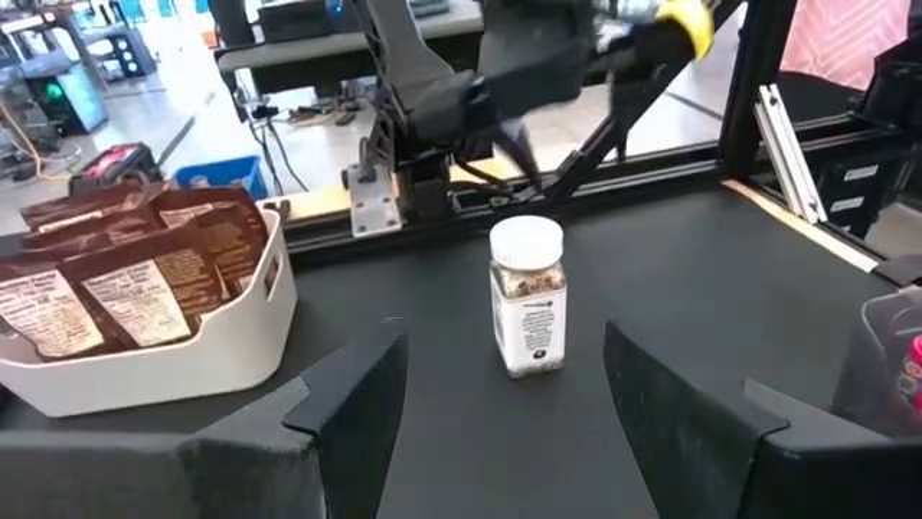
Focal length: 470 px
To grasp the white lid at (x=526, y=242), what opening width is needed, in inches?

1.7 in.

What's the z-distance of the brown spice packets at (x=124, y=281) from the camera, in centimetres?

29.7 cm.

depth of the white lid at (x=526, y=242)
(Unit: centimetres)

28.8 cm.

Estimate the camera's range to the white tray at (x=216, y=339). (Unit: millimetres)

310 mm.

